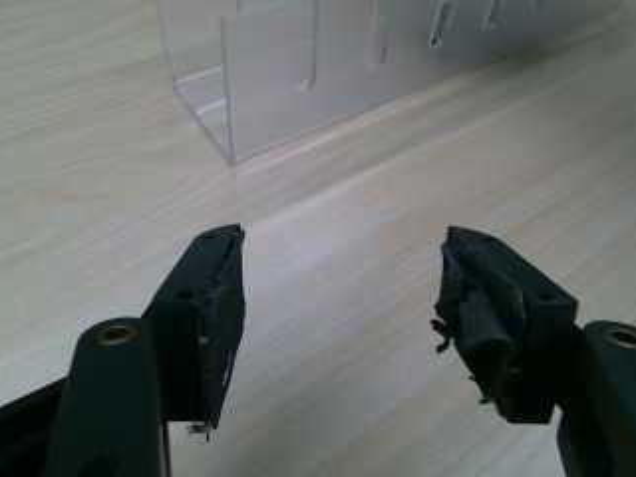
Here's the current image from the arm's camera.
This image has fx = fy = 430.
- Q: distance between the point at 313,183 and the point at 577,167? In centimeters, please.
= 14
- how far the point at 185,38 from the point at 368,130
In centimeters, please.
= 10
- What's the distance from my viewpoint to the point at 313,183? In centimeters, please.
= 20
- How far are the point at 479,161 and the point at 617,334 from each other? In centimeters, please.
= 16
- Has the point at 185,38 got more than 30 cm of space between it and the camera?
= no
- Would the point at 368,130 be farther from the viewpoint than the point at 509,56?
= no
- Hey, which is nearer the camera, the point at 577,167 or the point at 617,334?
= point at 617,334
